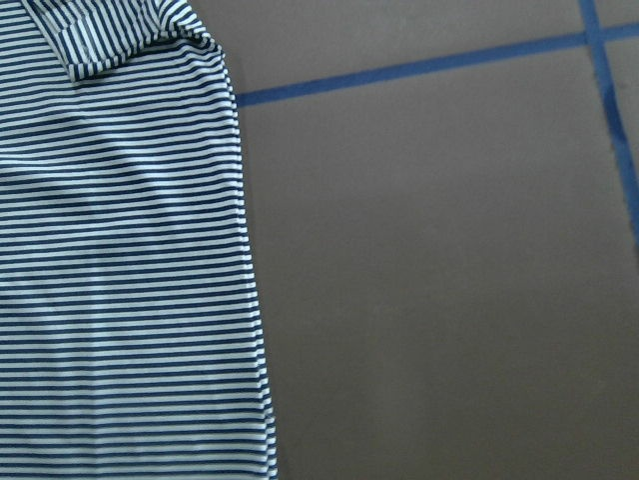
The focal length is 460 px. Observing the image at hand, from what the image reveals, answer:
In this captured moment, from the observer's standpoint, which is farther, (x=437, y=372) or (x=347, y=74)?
(x=347, y=74)

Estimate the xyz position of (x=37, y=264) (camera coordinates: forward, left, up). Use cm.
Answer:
(31.5, 19.3, -1.8)

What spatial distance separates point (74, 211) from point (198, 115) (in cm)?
10.8

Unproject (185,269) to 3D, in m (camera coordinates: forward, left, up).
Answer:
(0.307, 0.090, -0.021)

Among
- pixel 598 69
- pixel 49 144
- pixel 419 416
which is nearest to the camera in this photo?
pixel 419 416

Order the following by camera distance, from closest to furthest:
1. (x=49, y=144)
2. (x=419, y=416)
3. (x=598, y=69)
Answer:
1. (x=419, y=416)
2. (x=598, y=69)
3. (x=49, y=144)

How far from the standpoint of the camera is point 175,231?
31.1 centimetres

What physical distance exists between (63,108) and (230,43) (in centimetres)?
13.1

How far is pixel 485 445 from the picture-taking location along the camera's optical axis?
275mm

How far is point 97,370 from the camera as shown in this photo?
30.1 cm

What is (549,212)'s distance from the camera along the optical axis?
0.284 metres

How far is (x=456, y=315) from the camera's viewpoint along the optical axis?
0.283 meters

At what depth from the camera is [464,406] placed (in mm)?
276

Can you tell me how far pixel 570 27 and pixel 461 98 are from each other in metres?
0.083

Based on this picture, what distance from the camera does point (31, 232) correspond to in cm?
32.0

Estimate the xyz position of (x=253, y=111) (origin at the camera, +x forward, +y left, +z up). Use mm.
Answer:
(313, 46, 86)

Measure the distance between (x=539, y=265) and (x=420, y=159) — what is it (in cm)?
9.8

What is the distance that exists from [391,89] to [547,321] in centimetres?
17.5

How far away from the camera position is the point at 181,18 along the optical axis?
33.1 cm

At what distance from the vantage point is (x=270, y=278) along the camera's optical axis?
0.299 meters

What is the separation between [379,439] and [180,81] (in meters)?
0.276

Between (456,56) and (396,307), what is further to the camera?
(456,56)

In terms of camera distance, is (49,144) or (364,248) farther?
(49,144)
